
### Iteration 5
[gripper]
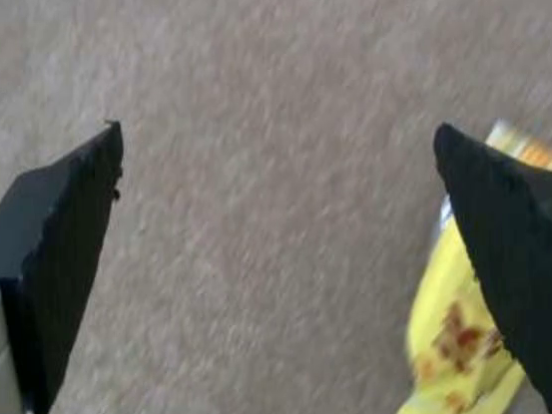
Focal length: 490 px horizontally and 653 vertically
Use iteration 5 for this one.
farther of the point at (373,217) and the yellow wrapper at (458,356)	the point at (373,217)

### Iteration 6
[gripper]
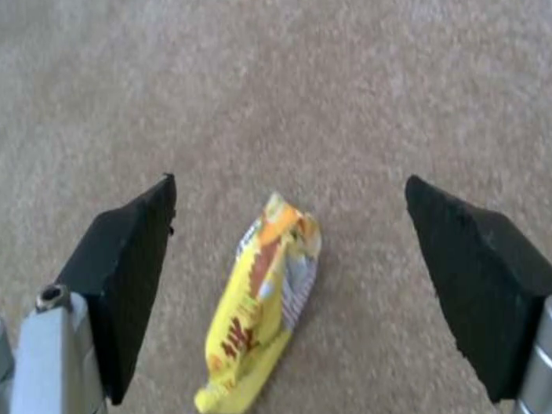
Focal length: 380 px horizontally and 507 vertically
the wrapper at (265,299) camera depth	21 centimeters
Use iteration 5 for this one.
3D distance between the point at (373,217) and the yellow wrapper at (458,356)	7 centimeters
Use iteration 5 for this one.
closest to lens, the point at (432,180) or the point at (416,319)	the point at (416,319)
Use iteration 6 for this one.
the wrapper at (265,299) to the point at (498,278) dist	14 centimeters
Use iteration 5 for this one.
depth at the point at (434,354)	21 centimeters
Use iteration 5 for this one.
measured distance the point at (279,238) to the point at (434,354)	10 centimeters
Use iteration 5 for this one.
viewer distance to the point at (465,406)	20 centimeters
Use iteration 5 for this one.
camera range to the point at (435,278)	22 centimeters
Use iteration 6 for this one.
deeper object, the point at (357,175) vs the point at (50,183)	the point at (50,183)
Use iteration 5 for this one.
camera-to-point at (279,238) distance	28 centimeters
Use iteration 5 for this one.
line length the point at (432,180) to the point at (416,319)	6 centimeters
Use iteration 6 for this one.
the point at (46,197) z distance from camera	40 centimeters
